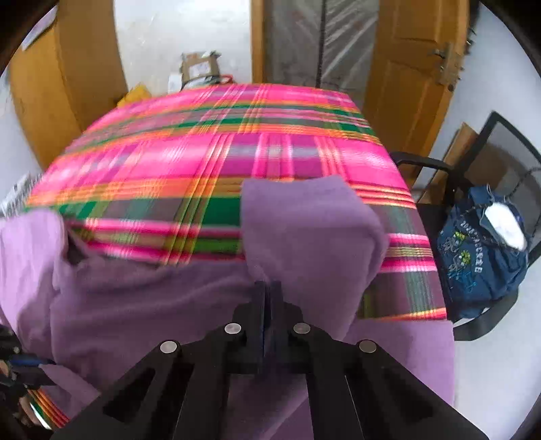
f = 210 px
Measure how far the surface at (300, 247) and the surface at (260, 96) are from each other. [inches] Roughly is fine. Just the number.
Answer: 15
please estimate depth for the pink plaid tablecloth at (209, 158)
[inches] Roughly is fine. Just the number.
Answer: 9
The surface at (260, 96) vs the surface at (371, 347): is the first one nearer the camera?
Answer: nope
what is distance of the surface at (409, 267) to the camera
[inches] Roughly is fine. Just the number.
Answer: 6
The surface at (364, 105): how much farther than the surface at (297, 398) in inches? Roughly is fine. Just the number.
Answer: 48
